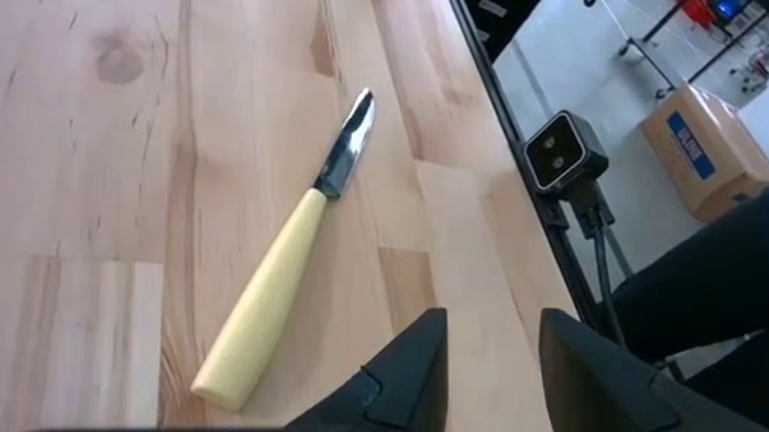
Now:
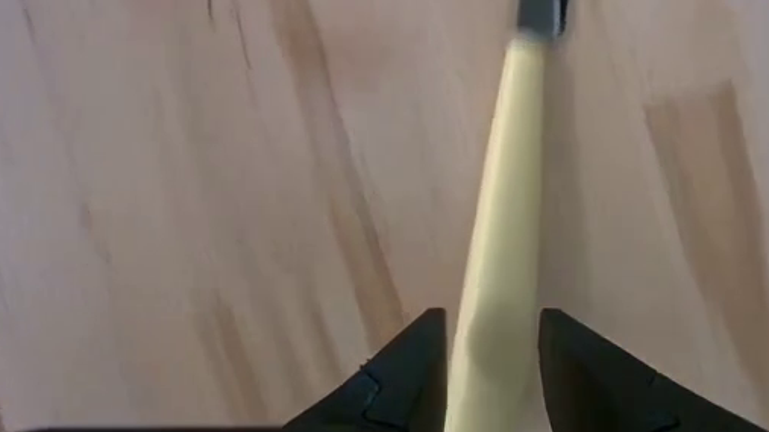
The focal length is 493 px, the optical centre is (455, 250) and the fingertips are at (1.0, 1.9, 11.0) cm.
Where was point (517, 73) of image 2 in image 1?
[307, 207]
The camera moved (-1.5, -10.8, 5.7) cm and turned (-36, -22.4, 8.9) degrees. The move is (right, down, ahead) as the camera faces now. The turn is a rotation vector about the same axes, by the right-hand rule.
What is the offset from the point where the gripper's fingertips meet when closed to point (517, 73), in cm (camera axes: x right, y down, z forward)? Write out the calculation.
In image 1: (307, 207)
Lens distortion: small
Without the rotation = (307, 207) rotated by (36, 22.4, -8.9) degrees = (462, -152)
Parallax in y = -152 - 73 = -225 px
Pixels from centre = -152 - 250 = -402 px
Depth = (focal length · move down - pixels from centre · move ahead) / parallax = (493 · (-10.8) - (-402) · 5.7) / (-225) = (-5324.4 - (-2291.4)) / (-225) = -3033 / (-225) = 13.5 cm
Right of the camera = (x - centre x) · depth / focal length = (517 - 455) · 13.5 / 493 = 1.7 cm
Down from the camera = (y - centre y) · depth / focal length = (73 - 250) · 13.5 / 493 = -4.8 cm
Offset = (right, down, depth) - fingertips = (1.7, -4.8, 13.5) - (1.0, 1.9, 11.0) = (0.7, -6.7, 2.5) cm
Between the fingers? no
